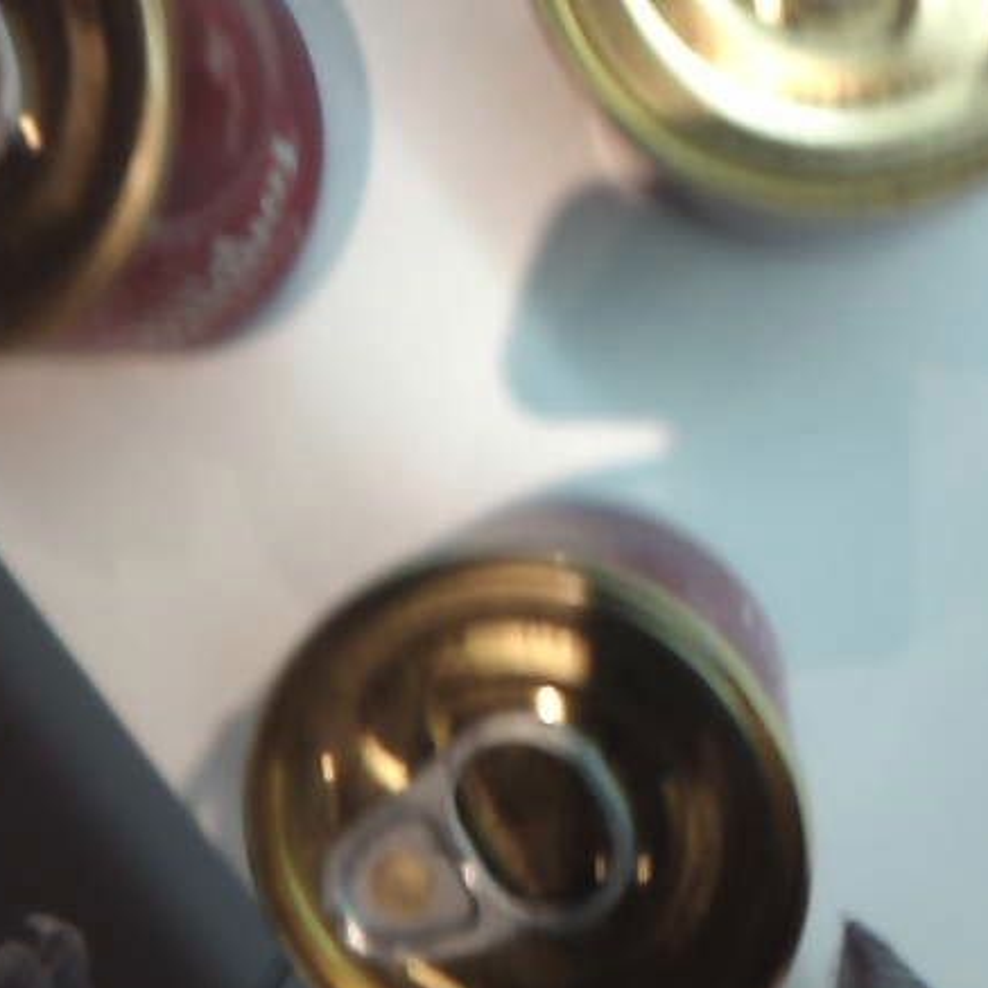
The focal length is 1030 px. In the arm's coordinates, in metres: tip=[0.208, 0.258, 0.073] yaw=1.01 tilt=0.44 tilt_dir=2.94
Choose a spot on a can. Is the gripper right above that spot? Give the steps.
Can: pixel (530, 837)
Where the gripper would land: (474, 918)
Error right in the picture ≈ 0.005 m
Error up in the picture ≈ 0.008 m
Picture right, in the arm's axes = (cos(yaw), sin(yaw)) = (cos(1.01), sin(1.01)) = (0.532, 0.847)
Picture up, in the arm's axes = (-sin(yaw), cos(yaw)) = (-0.847, 0.532)
Move = error right × picture right + error up × picture up = 0.005 × (0.532, 0.847) + 0.008 × (-0.847, 0.532) = (-0.004, 0.008) m
Target = tip + move = (0.208, 0.258) + (-0.004, 0.008) = (0.204, 0.266) m
Length of the move = √((-0.004)² + 0.008²) = 0.009 m
Lined up (within 0.02 m)? 0.009 < 0.02, so yes
